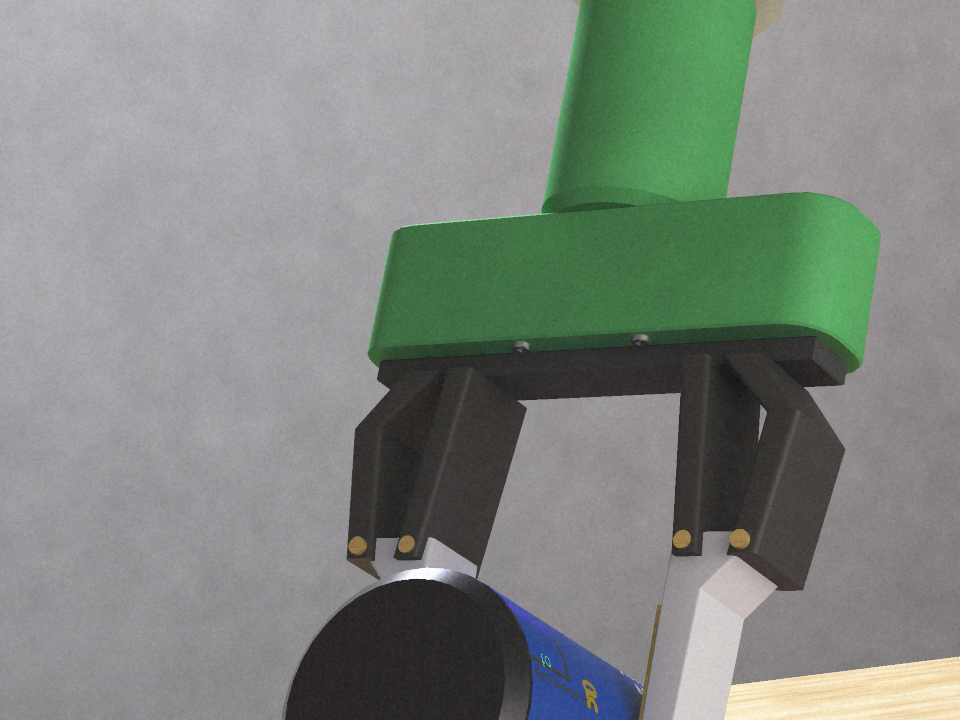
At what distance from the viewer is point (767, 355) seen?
2.473 feet

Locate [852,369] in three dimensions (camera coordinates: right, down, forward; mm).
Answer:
(90, 2, 765)

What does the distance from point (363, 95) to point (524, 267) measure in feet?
8.074

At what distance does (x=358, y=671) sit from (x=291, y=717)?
0.019m

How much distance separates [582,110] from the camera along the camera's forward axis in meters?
0.796

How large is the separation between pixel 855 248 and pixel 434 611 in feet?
0.454

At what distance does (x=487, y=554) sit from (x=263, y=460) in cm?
27.8

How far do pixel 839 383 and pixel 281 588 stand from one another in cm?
260.2

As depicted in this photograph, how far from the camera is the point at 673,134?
0.788 meters

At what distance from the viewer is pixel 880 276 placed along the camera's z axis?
3.488 metres

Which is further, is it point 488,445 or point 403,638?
point 488,445

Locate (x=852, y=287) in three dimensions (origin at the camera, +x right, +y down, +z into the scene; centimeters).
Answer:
(8.8, -1.7, 75.5)

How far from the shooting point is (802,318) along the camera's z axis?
0.745 m

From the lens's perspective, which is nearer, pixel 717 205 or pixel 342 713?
pixel 342 713

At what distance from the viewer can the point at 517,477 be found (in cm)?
339.6

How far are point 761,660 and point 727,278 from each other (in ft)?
9.266

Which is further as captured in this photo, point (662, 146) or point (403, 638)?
point (662, 146)

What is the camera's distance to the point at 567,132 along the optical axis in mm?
798

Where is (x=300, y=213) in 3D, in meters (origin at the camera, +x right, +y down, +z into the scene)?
(-0.183, -0.149, 3.244)

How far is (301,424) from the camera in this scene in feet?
10.820

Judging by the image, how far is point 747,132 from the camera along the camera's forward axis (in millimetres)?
3393
